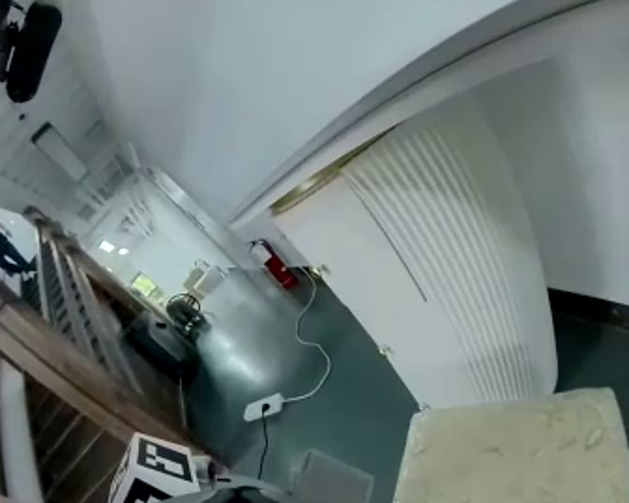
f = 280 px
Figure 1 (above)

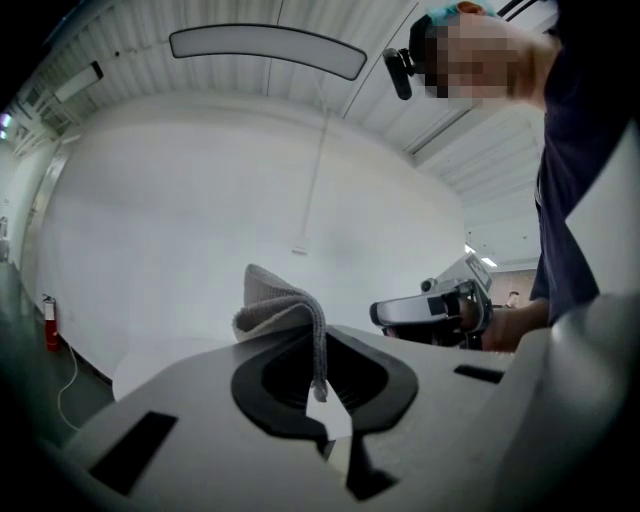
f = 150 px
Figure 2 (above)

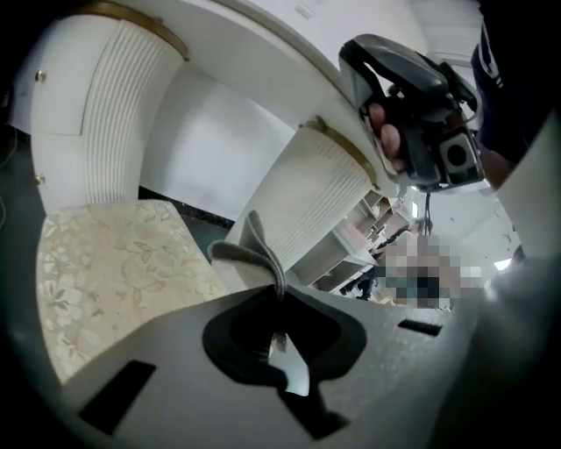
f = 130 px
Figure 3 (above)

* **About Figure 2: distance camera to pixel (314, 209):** 0.87 meters
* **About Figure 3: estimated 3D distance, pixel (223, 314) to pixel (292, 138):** 0.41 meters
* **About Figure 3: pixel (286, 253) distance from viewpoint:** 0.40 meters
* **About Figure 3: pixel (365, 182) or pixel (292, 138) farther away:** Pixel (292, 138)
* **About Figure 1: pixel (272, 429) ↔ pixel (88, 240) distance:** 4.01 meters
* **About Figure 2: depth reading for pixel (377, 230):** 1.00 meters
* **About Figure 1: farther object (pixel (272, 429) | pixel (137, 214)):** Pixel (137, 214)
